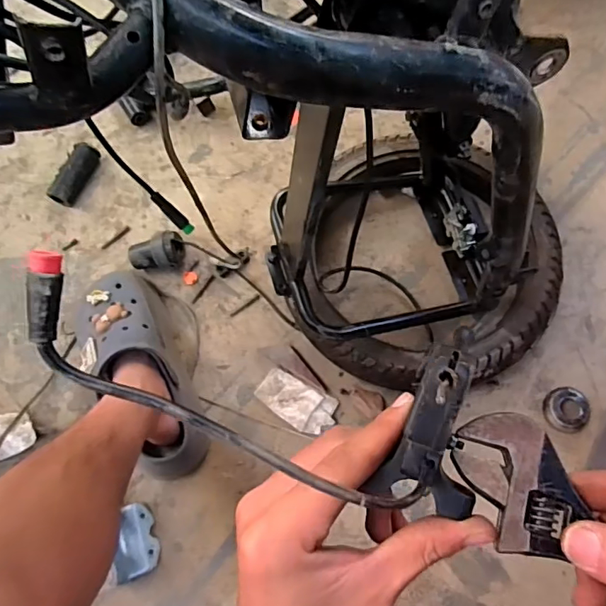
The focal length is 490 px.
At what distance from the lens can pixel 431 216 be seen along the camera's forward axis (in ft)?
2.32

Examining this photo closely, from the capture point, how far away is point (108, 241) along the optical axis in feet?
2.42

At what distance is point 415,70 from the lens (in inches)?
8.96

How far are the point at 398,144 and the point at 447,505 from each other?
22.86 inches

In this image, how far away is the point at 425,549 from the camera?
204 mm

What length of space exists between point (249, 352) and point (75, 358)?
0.734 ft

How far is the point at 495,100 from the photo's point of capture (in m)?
0.25

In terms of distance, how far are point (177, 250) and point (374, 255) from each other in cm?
27.3

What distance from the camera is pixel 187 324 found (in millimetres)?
683

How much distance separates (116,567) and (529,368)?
0.55m

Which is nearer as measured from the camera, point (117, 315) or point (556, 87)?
point (117, 315)

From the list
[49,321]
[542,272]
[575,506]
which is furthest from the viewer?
[542,272]

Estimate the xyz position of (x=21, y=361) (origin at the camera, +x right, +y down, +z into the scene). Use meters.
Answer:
(-0.364, 0.076, 0.673)

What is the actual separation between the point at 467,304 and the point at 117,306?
1.435ft

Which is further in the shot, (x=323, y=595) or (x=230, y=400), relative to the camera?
(x=230, y=400)

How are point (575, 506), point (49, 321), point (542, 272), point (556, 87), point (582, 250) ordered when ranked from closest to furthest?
point (49, 321) < point (575, 506) < point (542, 272) < point (582, 250) < point (556, 87)

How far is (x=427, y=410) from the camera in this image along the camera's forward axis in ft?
0.61

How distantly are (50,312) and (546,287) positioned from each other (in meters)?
0.59

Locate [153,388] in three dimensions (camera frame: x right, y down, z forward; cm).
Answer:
(-16.4, 9.5, 56.4)

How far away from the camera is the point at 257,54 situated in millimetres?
211

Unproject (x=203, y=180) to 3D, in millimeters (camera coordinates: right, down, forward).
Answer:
(-148, -186, 766)

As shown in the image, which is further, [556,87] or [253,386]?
[556,87]

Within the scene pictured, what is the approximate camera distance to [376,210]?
72.7cm
